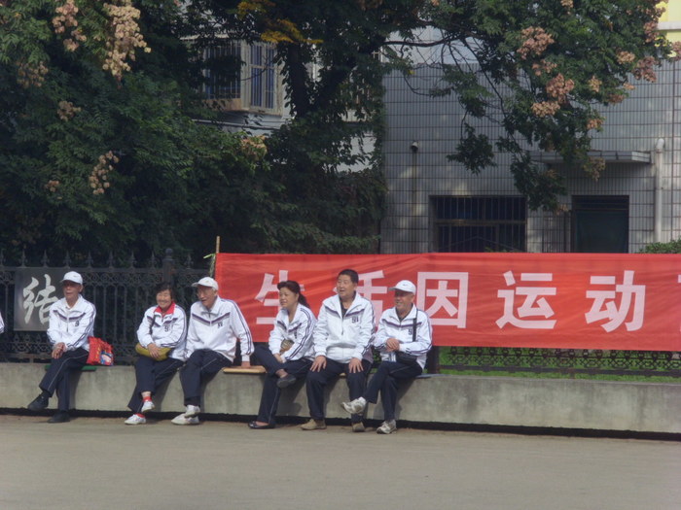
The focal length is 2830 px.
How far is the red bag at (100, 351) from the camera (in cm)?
2546.7
